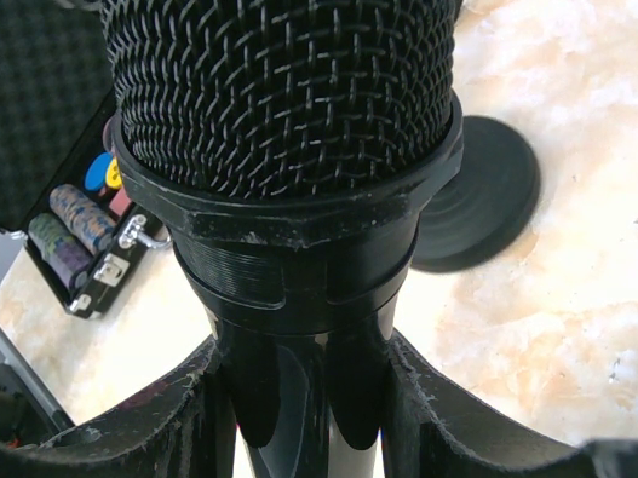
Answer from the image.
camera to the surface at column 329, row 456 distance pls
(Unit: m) About 0.115 meters.
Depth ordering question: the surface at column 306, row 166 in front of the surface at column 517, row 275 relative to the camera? Yes.
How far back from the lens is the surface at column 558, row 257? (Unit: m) About 0.285 meters.
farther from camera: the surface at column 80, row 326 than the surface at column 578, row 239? Yes.
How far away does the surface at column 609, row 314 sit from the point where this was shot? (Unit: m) About 0.256 meters.
